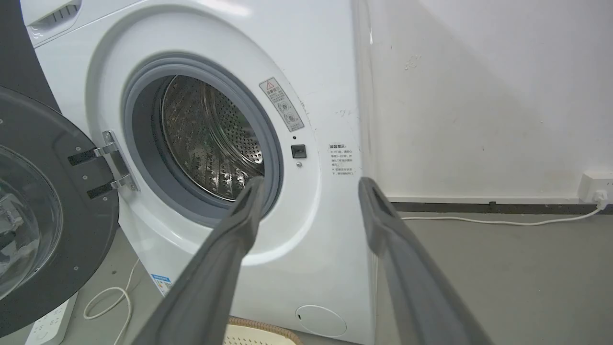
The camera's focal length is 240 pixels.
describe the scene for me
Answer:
A white front-load washing machine stands on a grey floor with its round door swung open to the left, showing a metal drum. A pale wall is to the right, with a cord running along its base to an outlet. Dark gripper fingers reach in from the bottom, and the rim of a woven-looking container shows below the machine.
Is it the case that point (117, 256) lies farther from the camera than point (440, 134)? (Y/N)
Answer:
Y
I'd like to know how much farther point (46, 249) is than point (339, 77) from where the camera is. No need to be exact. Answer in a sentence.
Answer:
The difference in camera distance, point (46, 249) minus point (339, 77), is 14 centimetres.
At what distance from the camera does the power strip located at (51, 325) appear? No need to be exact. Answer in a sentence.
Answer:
The scene depth at the power strip located at (51, 325) is 66 centimetres.
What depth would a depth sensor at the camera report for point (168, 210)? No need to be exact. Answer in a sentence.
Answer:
The distance from the camera to point (168, 210) is 53 centimetres.
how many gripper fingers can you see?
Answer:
Two gripper fingers are visible.
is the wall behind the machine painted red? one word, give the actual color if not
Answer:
White
